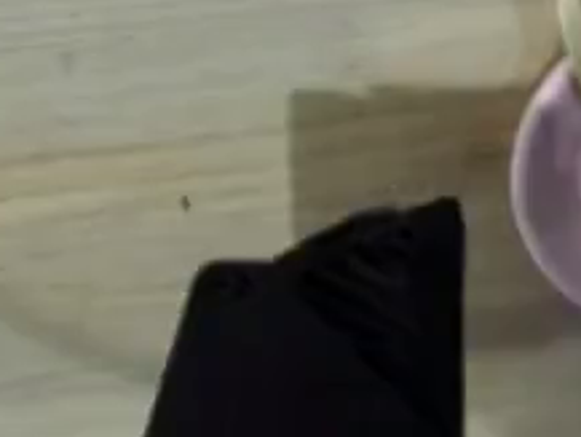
Prompt: Which is more close to camera, the spot at (563,41) or the spot at (22,312)?
Response: The spot at (563,41).

Prompt: Next, the distance between the spot at (167,132) and the spot at (210,97).
Response: 0.014 m.

Prompt: What depth does the camera see the spot at (402,12) at?
Response: 0.224 m.

Prompt: Let me know the depth of the spot at (167,132).
Response: 0.243 m.

Prompt: For this image, determine the depth of the spot at (143,127).
Response: 0.243 m.

Prompt: From this vantage point, how far off is the spot at (210,97)?
Response: 0.238 m.

Prompt: Does the spot at (105,422) lie beyond 0.19 m of the camera? Yes or no?
Response: Yes.

